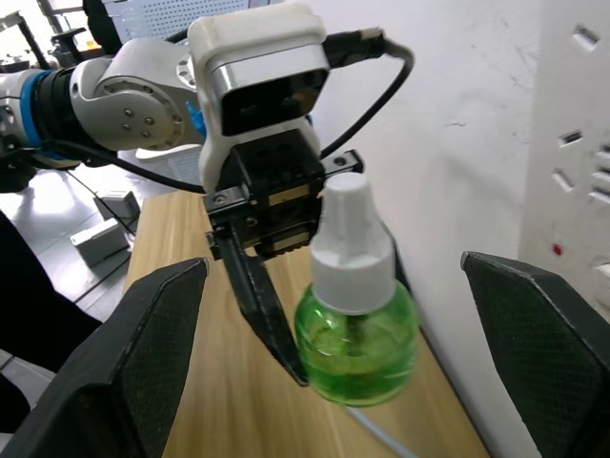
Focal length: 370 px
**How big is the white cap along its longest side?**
About 4.4 cm.

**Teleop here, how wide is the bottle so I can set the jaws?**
I'd put it at 3.5 cm.

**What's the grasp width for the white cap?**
It's about 2.5 cm across.

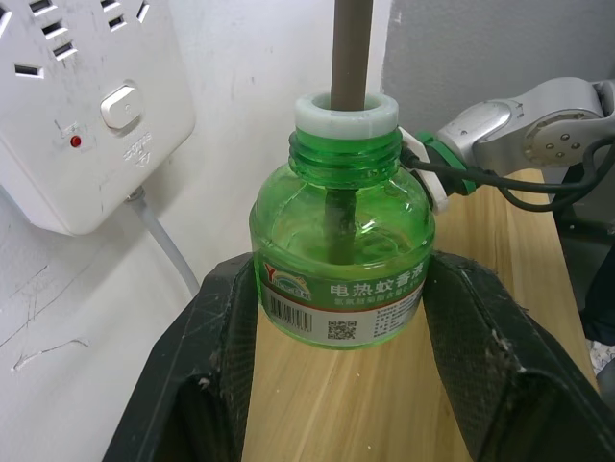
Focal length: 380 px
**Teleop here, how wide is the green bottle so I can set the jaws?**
I'd put it at 4.3 cm.

